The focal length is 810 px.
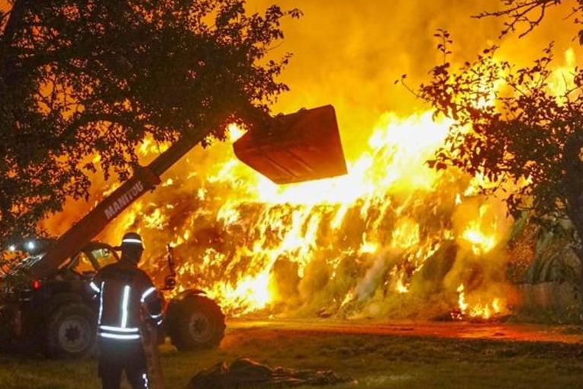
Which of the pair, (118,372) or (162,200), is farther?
(162,200)

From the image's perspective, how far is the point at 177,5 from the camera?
11.5 m

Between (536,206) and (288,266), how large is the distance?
3164 centimetres

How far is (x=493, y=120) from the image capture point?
22.4 feet

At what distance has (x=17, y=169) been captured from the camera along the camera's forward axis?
425 inches

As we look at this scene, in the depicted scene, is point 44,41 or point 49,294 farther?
point 49,294

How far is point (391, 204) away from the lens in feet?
119

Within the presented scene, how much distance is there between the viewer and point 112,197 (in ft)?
53.3

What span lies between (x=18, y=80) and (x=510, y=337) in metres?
13.9

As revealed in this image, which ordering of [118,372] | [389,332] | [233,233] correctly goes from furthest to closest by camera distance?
[233,233]
[389,332]
[118,372]

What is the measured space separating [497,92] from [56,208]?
6925 millimetres

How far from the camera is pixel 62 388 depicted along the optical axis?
12674mm

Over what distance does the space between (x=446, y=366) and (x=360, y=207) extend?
22.8 m

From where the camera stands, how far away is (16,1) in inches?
408

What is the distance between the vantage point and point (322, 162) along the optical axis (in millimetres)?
12212

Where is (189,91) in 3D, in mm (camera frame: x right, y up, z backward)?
(-1341, 1363, -10750)

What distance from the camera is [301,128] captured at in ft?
39.2

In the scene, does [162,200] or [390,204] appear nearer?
[390,204]

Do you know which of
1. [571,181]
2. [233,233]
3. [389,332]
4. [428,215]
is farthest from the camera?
[233,233]

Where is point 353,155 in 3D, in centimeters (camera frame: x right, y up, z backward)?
(317, 200, -4090)

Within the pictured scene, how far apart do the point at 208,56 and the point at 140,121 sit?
1.29 m

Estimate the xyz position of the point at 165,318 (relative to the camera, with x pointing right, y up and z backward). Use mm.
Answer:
(-2753, -2725, -17775)

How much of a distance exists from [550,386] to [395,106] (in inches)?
1187
